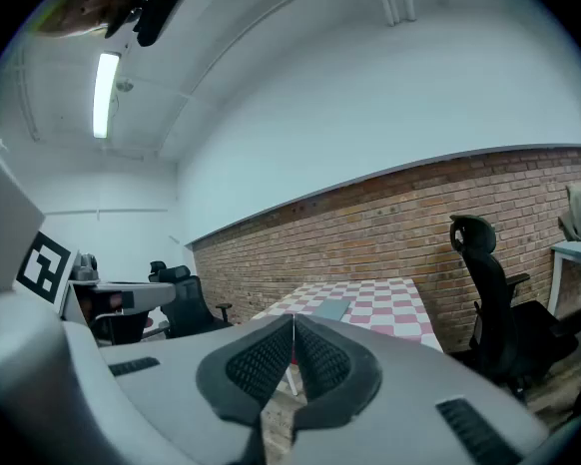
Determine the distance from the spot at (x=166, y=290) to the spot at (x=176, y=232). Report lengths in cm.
296.9 cm
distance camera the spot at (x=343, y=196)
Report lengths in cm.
101.7 cm
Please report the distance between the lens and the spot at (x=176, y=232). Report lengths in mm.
2406 mm
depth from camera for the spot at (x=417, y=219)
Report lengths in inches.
29.8 in
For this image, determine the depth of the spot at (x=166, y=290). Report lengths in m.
0.159 m
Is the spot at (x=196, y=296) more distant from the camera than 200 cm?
no
